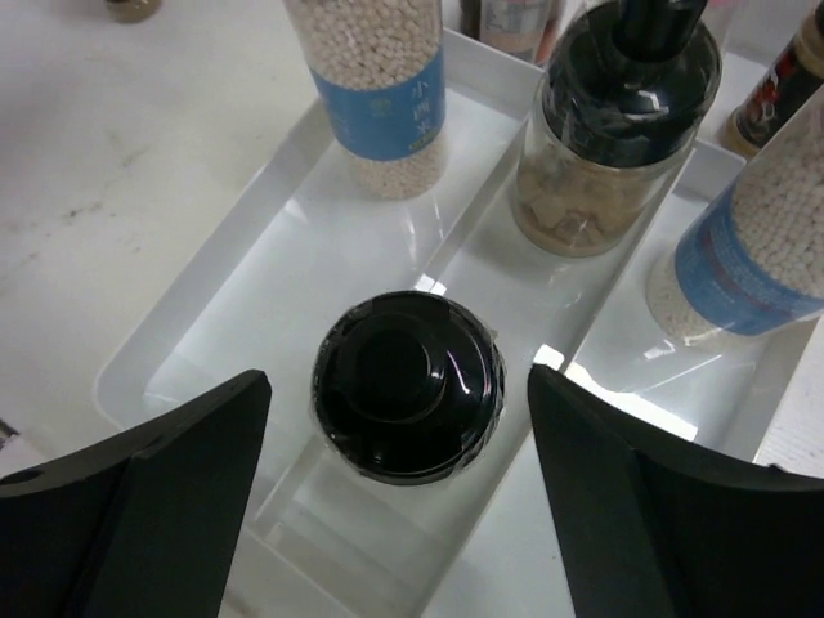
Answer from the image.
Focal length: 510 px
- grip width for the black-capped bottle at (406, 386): 5.4 cm
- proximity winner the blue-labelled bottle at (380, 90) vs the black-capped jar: the black-capped jar
